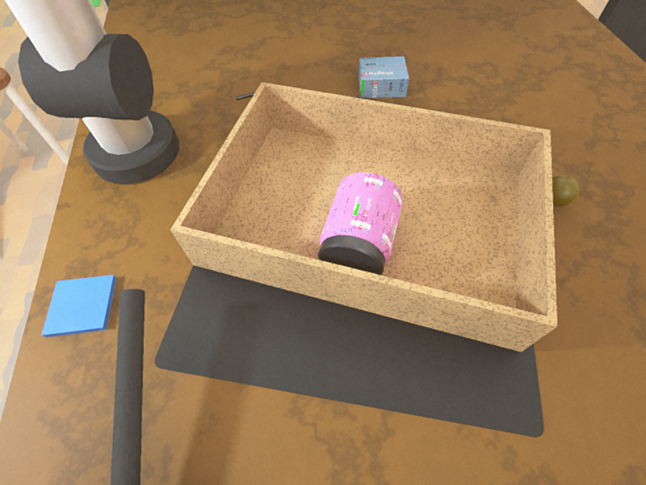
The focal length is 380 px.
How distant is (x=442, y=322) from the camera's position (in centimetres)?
39.0

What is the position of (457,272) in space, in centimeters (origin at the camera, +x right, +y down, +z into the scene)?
(15.7, 3.4, 44.1)

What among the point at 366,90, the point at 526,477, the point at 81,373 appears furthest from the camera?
the point at 366,90

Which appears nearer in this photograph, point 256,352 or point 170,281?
point 256,352

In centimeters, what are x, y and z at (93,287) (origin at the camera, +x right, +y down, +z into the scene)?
(-26.6, 5.2, 43.7)

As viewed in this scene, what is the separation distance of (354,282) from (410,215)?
0.522ft

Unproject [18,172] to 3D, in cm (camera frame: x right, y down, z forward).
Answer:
(-119.5, -27.4, 148.2)

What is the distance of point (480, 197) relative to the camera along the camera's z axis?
49.9 centimetres

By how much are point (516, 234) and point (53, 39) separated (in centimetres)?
55.7

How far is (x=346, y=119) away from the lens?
0.528 m

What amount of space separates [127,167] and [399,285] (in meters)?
0.392

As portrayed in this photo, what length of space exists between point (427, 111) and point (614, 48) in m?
0.476

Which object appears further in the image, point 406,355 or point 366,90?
point 366,90

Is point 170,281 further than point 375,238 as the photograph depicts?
Yes

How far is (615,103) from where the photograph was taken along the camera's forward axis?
0.601m

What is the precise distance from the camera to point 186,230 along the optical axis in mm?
393

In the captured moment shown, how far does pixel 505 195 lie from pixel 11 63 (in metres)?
2.424

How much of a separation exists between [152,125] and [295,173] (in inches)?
8.71

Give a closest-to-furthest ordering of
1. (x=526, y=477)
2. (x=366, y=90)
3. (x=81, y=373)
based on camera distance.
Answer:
(x=526, y=477), (x=81, y=373), (x=366, y=90)

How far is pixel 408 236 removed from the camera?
469 millimetres

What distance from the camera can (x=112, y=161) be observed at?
50.8 centimetres

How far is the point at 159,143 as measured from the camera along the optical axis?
52.5 cm

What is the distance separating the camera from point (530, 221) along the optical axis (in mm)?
435
